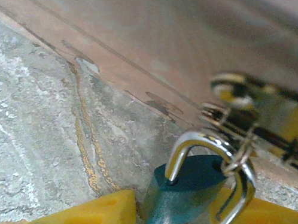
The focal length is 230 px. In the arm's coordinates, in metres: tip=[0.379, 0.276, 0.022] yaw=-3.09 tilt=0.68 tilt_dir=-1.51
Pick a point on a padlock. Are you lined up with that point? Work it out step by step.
Padlock: pixel (181, 197)
Going straight down, the gripper lands at: (172, 200)
Error right in the picture ~ 0.003 m
Error up in the picture ~ 0.004 m
Picture right, in the arm's axes = (cos(yaw), sin(yaw)) = (cos(-3.09), sin(-3.09)) = (-0.999, -0.052)
Picture up, in the arm's axes = (-sin(yaw), cos(yaw)) = (0.052, -0.999)
Move = error right * picture right + error up * picture up = 0.003 * (-0.999, -0.052) + 0.004 * (0.052, -0.999) = (-0.003, -0.004) m
Goal = tip + move = (0.379, 0.276) + (-0.003, -0.004) = (0.376, 0.272) m
Distance to move = sqrt((-0.003)**2 + (-0.004)**2) = 0.005 m
Lined up (within 0.02 m)? 0.005 < 0.02, so yes
